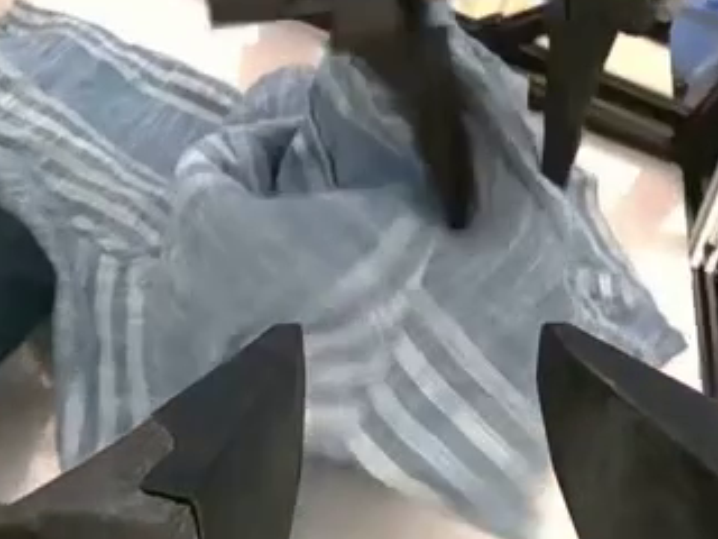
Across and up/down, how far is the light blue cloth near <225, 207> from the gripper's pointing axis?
The gripper should go 5.6 centimeters to the left and 2.2 centimeters down.
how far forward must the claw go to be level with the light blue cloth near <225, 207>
14.5 centimeters forward.
